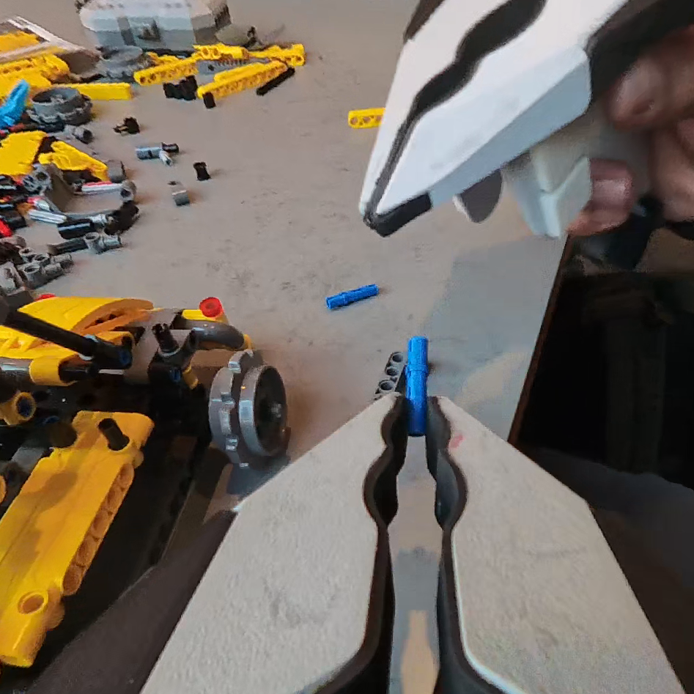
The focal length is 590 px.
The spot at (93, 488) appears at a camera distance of sixteen centimetres.
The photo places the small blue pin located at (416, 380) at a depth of fourteen centimetres.
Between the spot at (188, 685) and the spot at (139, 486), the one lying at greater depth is the spot at (139, 486).
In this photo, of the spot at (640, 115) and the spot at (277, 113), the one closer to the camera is the spot at (640, 115).
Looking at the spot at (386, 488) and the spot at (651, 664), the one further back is the spot at (386, 488).
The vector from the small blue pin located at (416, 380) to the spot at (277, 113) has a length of thirty-five centimetres.
